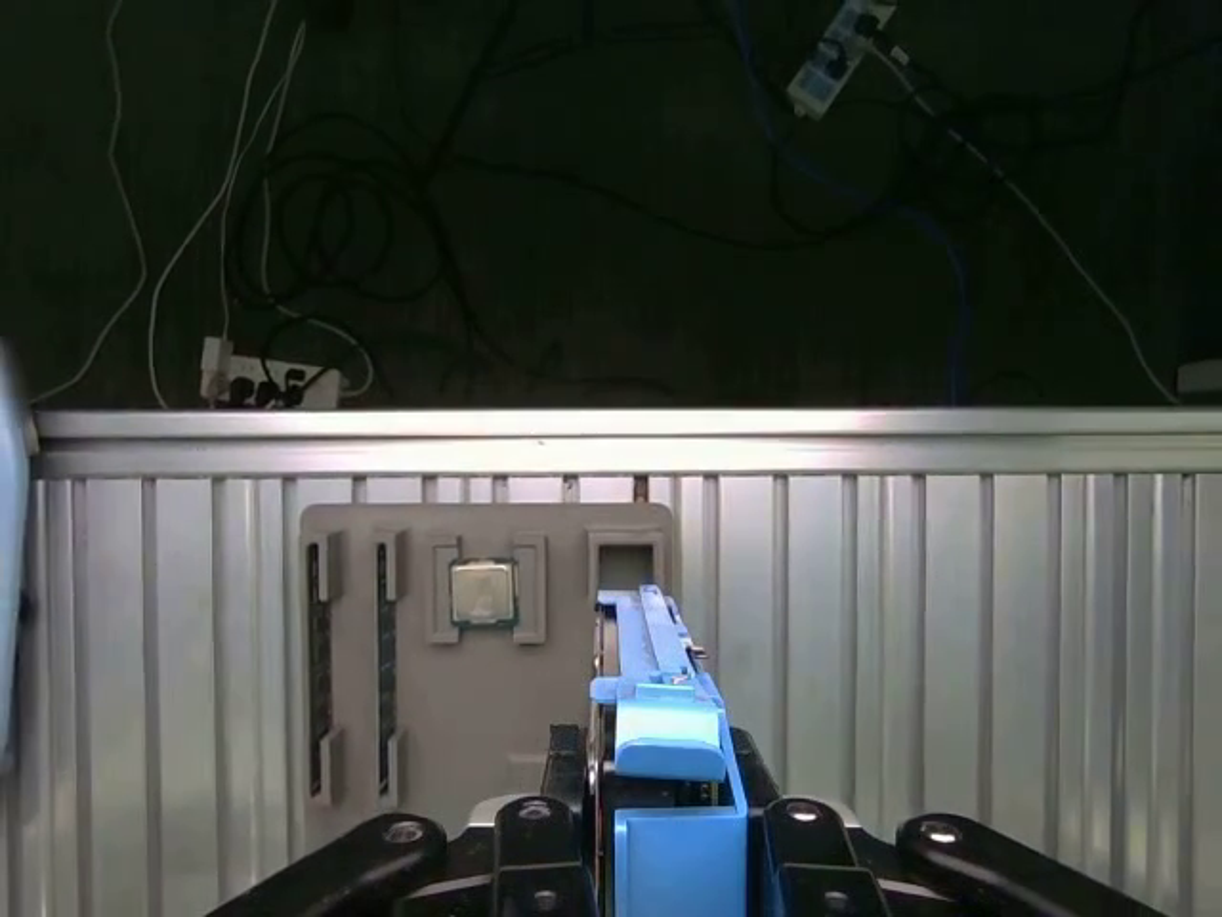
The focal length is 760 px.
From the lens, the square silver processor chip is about 40.9 centimetres away.
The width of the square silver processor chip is 3.5 centimetres.
